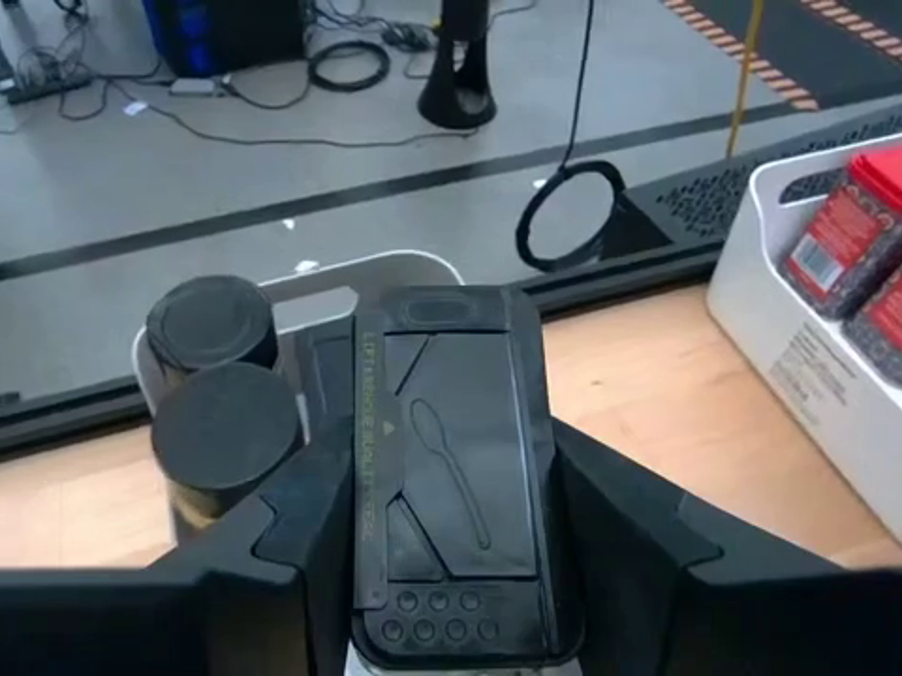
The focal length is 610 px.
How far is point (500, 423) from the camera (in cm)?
8.9
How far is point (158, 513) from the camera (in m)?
0.284
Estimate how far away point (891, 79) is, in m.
1.987
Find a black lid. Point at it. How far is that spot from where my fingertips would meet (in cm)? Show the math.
Where the fingertips would meet: pixel (441, 450), depth ≈ 11.0 cm
Black lid: pixel (211, 322), depth ≈ 21.1 cm
Forward = object depth - fingertip depth = 21.1 - 11.0 = 10.1 cm
Right of the fingertips ≈ -7.0 cm
Down from the fingertips ≈ -2.7 cm
Distance = √(forward² + right² + down²) = √(10.1² + (-7.0)² + (-2.7)²) = 12.6 cm
